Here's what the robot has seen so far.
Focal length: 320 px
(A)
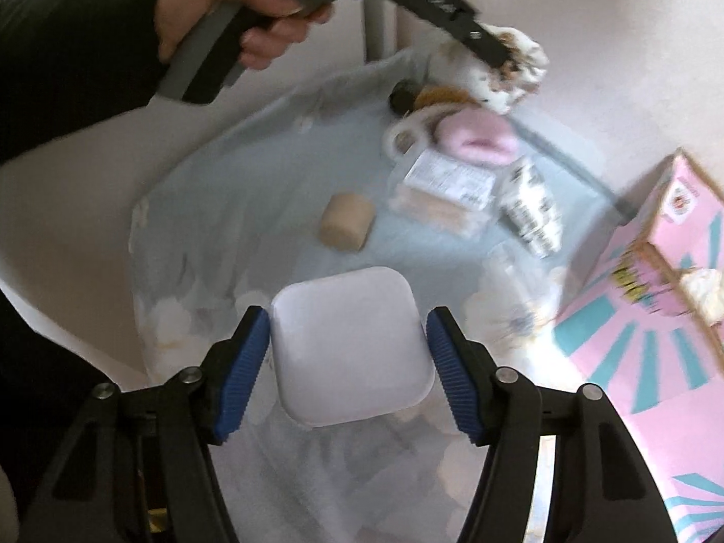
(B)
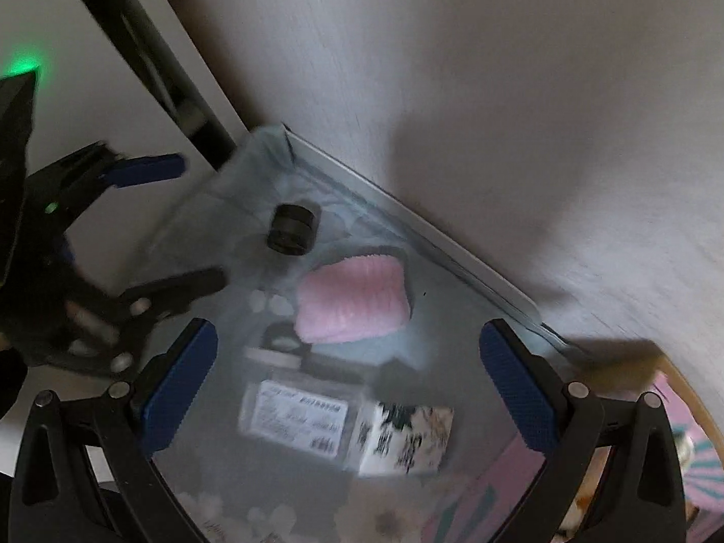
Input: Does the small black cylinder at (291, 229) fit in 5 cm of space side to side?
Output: Yes
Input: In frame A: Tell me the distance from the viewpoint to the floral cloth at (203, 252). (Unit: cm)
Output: The depth is 20.2 cm.
